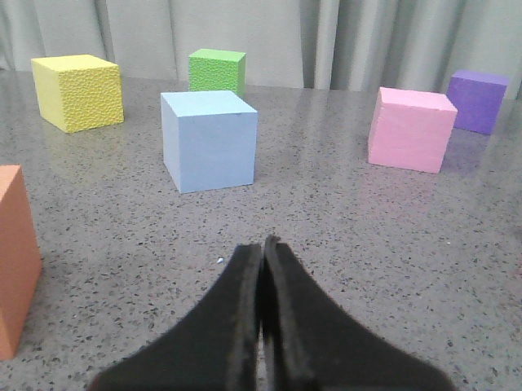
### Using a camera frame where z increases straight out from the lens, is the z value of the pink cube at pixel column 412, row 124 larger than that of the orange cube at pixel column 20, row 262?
yes

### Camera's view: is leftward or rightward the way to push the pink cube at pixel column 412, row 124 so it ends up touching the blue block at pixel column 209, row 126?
leftward

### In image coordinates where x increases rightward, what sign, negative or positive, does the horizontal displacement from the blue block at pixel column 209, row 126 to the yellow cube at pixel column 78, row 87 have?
negative

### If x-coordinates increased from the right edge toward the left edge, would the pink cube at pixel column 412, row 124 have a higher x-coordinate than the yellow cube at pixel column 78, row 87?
no

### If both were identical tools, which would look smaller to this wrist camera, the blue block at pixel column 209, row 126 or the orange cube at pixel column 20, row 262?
the blue block

